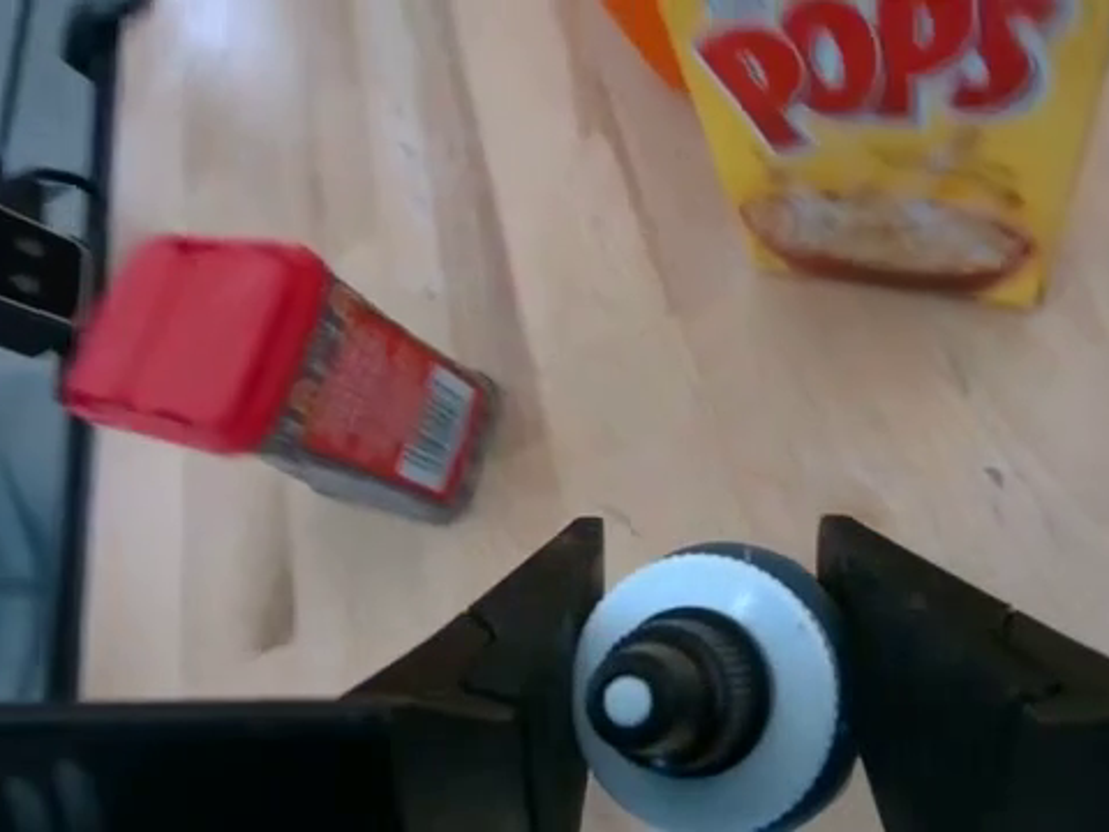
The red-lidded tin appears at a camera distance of 6 inches.
